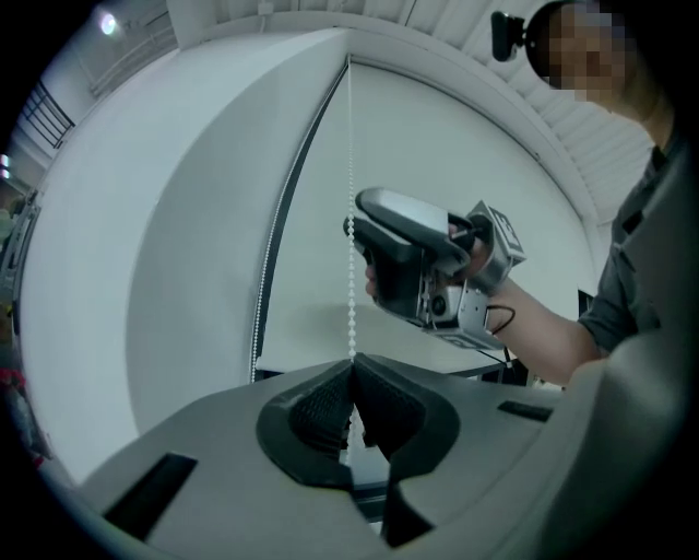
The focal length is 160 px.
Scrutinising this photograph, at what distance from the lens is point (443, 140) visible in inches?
16.29

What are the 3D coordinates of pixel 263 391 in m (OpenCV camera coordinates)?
(-0.037, 0.049, 0.058)

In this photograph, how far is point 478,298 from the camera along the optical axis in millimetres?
118

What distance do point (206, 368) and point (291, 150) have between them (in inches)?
17.24

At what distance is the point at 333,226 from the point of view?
301 millimetres

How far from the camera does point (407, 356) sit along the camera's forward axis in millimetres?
265

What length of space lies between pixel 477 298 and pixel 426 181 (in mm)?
363

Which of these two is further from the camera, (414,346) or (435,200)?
(435,200)

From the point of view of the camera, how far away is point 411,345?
27.0cm

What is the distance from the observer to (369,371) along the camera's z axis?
0.270 ft

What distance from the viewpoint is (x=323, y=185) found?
31.4 centimetres

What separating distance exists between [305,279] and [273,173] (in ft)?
0.708

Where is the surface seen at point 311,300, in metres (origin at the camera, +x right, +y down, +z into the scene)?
(-0.064, 0.037, 0.272)

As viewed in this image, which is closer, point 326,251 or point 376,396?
point 376,396

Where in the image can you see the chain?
[352, 283]

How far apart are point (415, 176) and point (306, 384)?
0.453 m

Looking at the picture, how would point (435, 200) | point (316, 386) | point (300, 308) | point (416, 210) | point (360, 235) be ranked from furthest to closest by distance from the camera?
point (435, 200), point (300, 308), point (360, 235), point (416, 210), point (316, 386)

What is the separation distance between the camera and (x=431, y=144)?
394 mm
